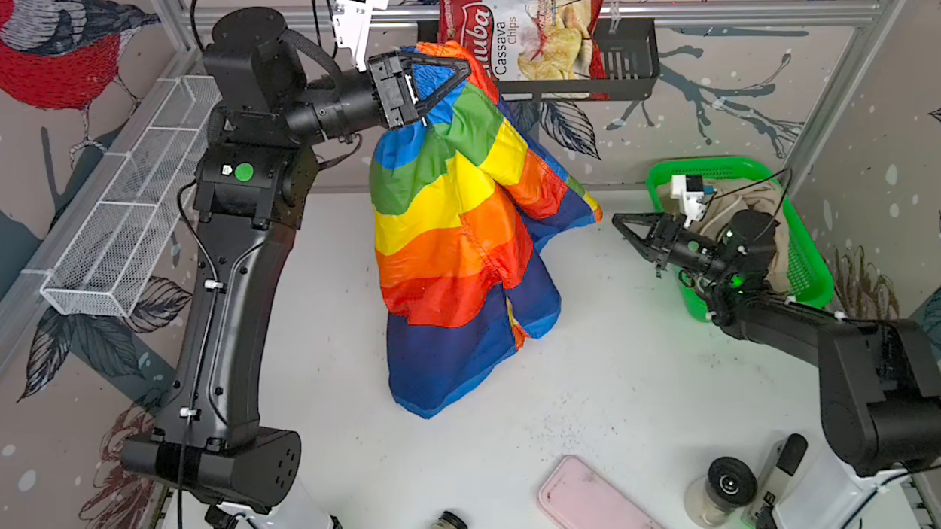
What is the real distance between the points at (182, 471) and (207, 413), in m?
0.041
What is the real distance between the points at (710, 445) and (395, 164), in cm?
66.3
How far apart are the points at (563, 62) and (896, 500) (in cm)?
84.7
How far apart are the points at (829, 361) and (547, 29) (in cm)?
63.4
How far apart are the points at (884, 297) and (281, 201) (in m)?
1.015
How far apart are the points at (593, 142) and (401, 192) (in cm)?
67.8
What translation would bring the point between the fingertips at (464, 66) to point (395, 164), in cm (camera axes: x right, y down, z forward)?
-8.5, 8.9, 7.8
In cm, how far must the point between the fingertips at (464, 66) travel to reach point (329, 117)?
14.7
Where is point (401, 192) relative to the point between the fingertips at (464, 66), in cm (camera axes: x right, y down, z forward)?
-8.2, 12.0, 10.1
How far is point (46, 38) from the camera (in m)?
0.710
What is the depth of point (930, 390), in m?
0.499
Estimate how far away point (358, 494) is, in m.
0.830
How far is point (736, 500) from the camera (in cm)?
71.2
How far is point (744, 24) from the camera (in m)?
1.010
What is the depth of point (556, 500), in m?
0.789
